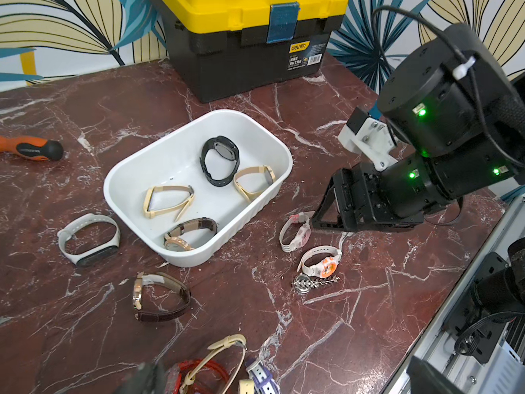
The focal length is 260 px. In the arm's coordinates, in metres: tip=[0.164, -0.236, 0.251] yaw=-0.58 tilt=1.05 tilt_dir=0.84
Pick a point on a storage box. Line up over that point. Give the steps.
Storage box: at (179, 177)
Spot straight below the gripper: (237, 389)
Offset right in the image ≈ -0.115 m
Offset up in the image ≈ 0.278 m
Image right, in the arm's axes = (cos(yaw), sin(yaw)) = (cos(-0.58), sin(-0.58)) = (0.836, -0.548)
Image up, in the arm's axes = (-sin(yaw), cos(yaw)) = (0.548, 0.836)
Move = offset right × image right + offset up × image up = -0.115 × (0.836, -0.548) + 0.278 × (0.548, 0.836) = (0.056, 0.295) m
New position = tip + move = (0.164, -0.236) + (0.056, 0.295) = (0.220, 0.059) m
Length of the move = √(0.056² + 0.295²) = 0.300 m
Lined up before moving (within 0.02 m)? 0.300 ≥ 0.02, so no
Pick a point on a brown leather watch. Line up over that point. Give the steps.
Brown leather watch: at (161, 297)
Spot straight below the gripper: (237, 389)
Offset right in the image ≈ -0.102 m
Offset up in the image ≈ 0.097 m
Image right, in the arm's axes = (cos(yaw), sin(yaw)) = (cos(-0.58), sin(-0.58)) = (0.836, -0.548)
Image up, in the arm's axes = (-sin(yaw), cos(yaw)) = (0.548, 0.836)
Move = offset right × image right + offset up × image up = -0.102 × (0.836, -0.548) + 0.097 × (0.548, 0.836) = (-0.032, 0.137) m
New position = tip + move = (0.164, -0.236) + (-0.032, 0.137) = (0.132, -0.099) m
Length of the move = √((-0.032)² + 0.137²) = 0.141 m
Lined up before moving (within 0.02 m)? 0.141 ≥ 0.02, so no
